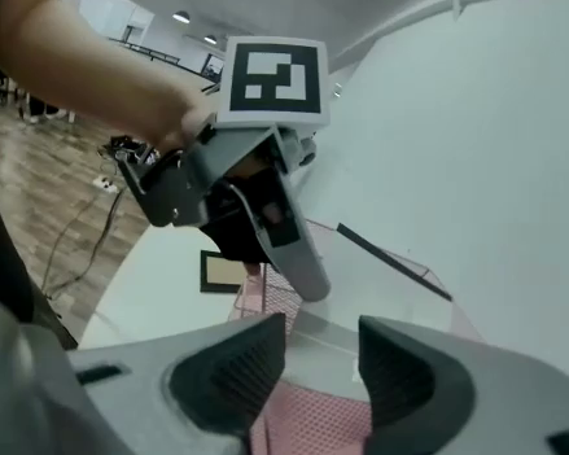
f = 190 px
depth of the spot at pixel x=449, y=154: 15.0 inches
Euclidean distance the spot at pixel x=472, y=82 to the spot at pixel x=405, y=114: 11.2 inches
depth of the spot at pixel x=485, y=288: 9.1 inches
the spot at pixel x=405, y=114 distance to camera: 23.6 inches
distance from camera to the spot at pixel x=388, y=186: 22.9 inches
